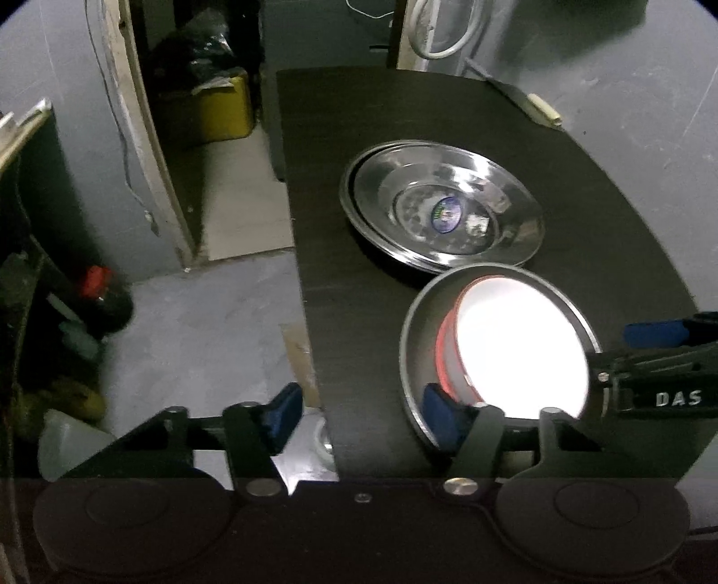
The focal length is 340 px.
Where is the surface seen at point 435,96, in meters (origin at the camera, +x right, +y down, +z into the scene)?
(0.111, -0.322, 0.434)

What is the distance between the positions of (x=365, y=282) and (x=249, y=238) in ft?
3.514

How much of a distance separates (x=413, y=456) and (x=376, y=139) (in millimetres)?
316

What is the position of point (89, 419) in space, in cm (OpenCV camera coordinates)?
(-83.7, 34.5, 72.2)

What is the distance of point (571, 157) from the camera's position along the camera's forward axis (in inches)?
15.75

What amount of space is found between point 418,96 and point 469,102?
9.0 centimetres

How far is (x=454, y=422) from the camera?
9.9cm

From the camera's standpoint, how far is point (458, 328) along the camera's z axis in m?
0.144

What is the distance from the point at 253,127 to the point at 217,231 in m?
0.757

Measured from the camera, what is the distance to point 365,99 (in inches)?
15.72

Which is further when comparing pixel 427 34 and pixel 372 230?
pixel 427 34

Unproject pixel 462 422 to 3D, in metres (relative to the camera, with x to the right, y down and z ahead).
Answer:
(0.031, 0.036, 0.097)

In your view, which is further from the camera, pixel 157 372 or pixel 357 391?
pixel 157 372

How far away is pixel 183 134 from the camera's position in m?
1.362

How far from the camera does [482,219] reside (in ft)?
0.892

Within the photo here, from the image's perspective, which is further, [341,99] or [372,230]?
[341,99]

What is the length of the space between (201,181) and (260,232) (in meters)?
0.481

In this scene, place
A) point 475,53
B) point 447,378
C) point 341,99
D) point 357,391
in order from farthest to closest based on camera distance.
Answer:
point 475,53, point 341,99, point 357,391, point 447,378

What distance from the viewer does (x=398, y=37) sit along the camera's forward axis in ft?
2.224

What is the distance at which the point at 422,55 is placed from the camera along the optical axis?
0.586 m

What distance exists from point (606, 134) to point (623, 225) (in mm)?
182

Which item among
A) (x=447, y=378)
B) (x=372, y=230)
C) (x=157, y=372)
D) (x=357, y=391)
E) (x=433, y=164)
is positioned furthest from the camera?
(x=157, y=372)

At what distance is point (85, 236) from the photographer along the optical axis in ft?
2.611
